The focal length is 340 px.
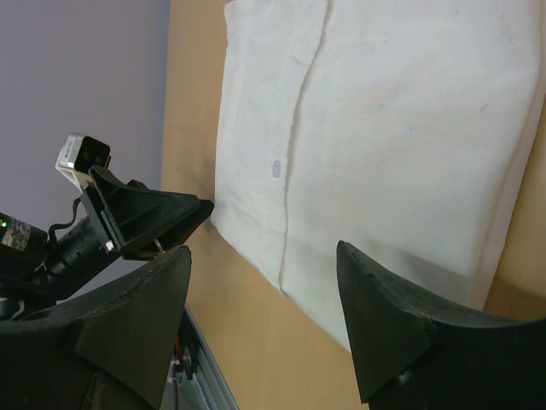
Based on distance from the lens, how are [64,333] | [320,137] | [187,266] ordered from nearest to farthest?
[64,333] < [187,266] < [320,137]

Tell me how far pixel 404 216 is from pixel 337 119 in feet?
0.21

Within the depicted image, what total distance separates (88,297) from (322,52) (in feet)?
0.54

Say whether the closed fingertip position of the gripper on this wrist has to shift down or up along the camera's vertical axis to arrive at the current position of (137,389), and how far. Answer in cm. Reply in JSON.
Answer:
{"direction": "down", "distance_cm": 3.1}

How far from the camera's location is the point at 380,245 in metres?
0.15

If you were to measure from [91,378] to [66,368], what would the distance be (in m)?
0.01

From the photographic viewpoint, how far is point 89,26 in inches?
24.31

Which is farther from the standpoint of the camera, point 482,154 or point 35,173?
point 35,173

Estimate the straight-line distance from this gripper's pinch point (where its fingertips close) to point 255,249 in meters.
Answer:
0.13

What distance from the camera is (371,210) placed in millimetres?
158

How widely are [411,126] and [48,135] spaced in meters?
0.71

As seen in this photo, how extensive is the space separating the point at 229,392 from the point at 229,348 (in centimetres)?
4.6

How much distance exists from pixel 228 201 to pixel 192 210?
0.132ft

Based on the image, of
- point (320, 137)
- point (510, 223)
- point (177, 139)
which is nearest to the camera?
point (510, 223)

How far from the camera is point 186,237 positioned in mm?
376

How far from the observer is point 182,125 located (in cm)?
56.6

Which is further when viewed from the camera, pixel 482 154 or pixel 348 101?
pixel 348 101

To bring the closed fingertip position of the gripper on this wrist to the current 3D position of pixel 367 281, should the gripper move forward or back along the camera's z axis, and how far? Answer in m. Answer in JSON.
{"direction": "back", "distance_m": 0.050}

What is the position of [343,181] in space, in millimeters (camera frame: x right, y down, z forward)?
(35, -13, 173)

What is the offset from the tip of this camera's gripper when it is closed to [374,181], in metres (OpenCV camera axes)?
(0.051, -0.031, 0.006)

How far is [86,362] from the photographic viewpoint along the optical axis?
6.7 centimetres

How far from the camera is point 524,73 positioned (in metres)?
0.10

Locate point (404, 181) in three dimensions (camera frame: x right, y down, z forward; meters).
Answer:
(0.054, -0.011, 0.141)

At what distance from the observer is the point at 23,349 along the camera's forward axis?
0.167ft

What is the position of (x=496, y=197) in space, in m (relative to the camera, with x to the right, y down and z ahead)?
(0.074, -0.003, 0.112)

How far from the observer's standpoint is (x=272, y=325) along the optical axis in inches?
10.84

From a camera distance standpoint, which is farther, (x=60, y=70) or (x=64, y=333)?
(x=60, y=70)
